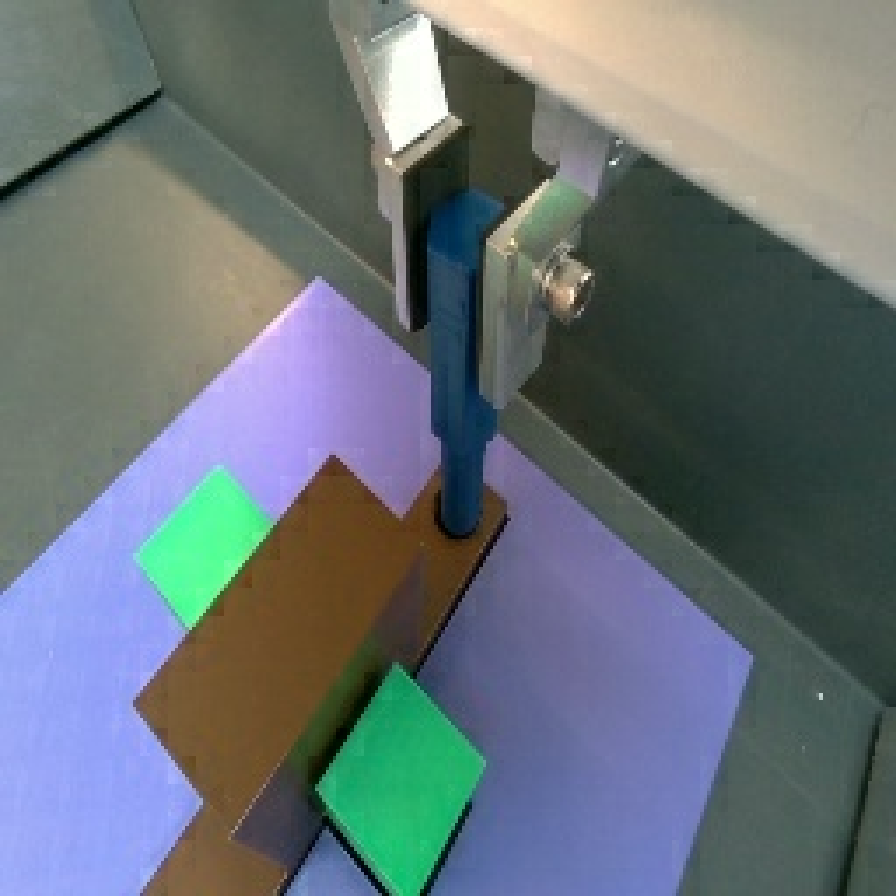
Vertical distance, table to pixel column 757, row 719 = 0.000 m
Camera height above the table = 0.253 m
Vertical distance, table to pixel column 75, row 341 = 0.000 m
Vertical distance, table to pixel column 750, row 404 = 0.063 m
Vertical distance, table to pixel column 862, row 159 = 0.221 m
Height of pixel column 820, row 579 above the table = 0.025 m
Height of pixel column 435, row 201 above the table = 0.164 m
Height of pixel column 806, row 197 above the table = 0.216 m
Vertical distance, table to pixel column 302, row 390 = 0.053 m
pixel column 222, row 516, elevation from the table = 0.109 m
